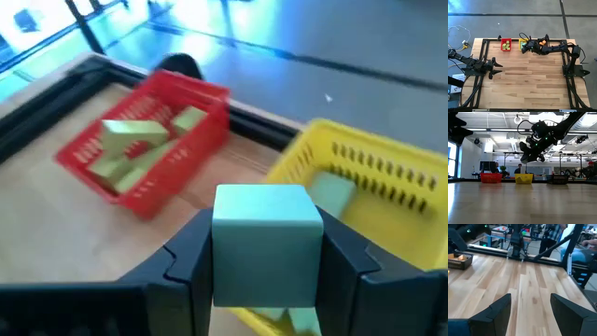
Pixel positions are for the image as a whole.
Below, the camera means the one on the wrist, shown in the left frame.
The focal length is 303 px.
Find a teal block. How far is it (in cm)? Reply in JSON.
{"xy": [264, 244], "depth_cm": 8.3}
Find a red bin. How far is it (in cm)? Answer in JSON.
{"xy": [207, 117], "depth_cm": 28.4}
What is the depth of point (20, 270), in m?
0.281
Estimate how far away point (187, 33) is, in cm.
262.3
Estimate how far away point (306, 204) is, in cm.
8.9
